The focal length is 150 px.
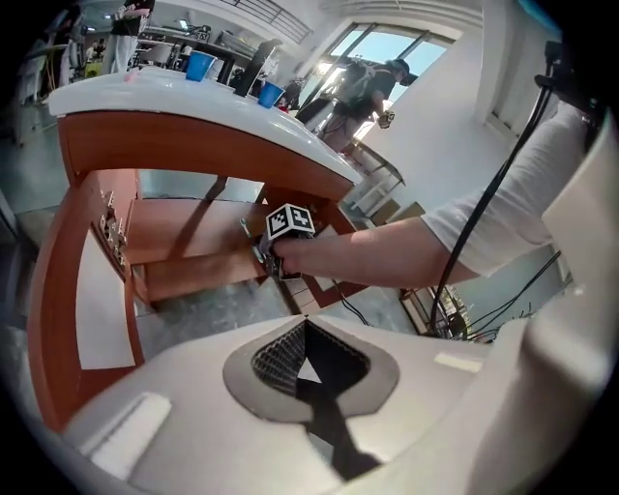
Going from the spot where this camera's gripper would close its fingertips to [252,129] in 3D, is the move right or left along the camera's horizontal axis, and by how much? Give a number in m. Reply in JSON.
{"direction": "left", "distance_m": 0.079}

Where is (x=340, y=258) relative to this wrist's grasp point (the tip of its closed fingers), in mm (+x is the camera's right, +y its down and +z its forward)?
(48, -31, 129)

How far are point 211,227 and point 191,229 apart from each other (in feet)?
0.205

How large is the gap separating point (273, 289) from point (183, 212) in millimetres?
649

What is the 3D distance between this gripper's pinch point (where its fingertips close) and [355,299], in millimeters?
1321

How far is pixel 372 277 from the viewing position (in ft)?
0.728

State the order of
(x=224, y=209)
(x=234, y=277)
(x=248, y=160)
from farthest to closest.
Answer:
(x=234, y=277)
(x=224, y=209)
(x=248, y=160)

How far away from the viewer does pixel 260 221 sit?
0.546 meters

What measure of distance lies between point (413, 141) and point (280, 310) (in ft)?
9.001

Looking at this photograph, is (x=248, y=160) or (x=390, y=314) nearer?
(x=248, y=160)

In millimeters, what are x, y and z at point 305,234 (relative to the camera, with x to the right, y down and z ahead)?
(-4, -24, 311)

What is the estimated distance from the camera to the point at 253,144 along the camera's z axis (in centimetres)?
17.4

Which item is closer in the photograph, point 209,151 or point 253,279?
point 209,151

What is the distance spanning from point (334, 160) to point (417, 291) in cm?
230.3

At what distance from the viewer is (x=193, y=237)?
35.4cm

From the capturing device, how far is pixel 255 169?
20.9 centimetres

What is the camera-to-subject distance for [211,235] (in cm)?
39.4

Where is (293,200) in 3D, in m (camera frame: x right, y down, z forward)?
(-0.052, -0.171, 0.540)

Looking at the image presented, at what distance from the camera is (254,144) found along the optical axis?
0.576ft

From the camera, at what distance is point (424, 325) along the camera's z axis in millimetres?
1594

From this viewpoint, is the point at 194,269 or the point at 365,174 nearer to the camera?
the point at 194,269

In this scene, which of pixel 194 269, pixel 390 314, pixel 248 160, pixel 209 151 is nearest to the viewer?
pixel 209 151

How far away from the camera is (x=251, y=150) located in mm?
181

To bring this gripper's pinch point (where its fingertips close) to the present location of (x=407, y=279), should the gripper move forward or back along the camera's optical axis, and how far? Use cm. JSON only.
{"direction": "forward", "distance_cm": 8.8}

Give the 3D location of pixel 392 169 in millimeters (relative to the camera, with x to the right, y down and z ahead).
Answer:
(1082, -966, 1581)

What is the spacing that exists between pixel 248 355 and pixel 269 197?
2.268 ft

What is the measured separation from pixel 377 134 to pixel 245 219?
103.81 inches
